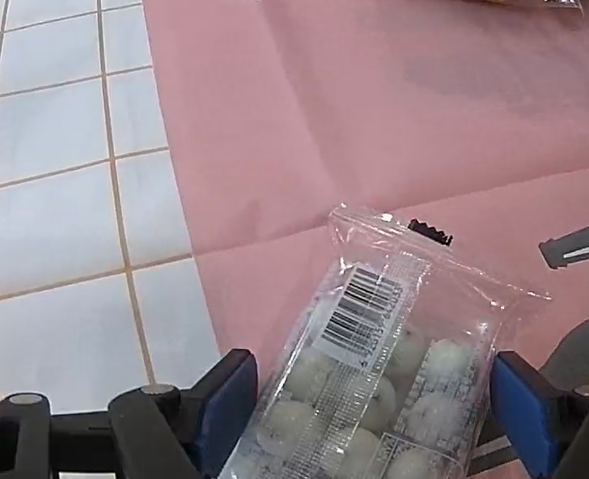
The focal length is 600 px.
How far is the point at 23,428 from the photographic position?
85 millimetres

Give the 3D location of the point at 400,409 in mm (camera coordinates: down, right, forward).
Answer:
(41, 25, 142)

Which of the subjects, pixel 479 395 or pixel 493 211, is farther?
pixel 493 211

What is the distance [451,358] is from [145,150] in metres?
0.14

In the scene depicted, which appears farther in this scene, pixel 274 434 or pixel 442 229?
pixel 442 229

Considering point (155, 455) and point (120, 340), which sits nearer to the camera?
point (155, 455)

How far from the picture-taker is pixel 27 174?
21.2 cm

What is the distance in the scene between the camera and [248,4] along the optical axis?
0.28 meters

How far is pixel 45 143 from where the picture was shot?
221mm

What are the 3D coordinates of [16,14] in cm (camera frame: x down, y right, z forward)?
(-11.0, -14.3, 26.8)

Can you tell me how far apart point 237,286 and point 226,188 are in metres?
0.04

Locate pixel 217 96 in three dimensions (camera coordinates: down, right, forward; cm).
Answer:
(-5.7, -3.2, 23.9)

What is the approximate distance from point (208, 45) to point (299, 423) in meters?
0.18

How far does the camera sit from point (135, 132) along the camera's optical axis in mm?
226

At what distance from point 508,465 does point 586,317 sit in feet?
0.20

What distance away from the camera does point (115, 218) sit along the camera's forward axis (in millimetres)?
203

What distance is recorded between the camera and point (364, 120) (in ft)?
0.77

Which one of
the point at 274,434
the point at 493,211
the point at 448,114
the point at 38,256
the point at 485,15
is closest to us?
the point at 274,434

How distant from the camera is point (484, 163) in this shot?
22.6 cm

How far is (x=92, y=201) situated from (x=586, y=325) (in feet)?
0.58

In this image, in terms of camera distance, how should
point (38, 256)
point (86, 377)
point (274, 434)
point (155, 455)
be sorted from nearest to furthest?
point (155, 455)
point (274, 434)
point (86, 377)
point (38, 256)

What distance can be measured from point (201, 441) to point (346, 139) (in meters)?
0.15

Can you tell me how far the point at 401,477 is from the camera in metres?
0.13
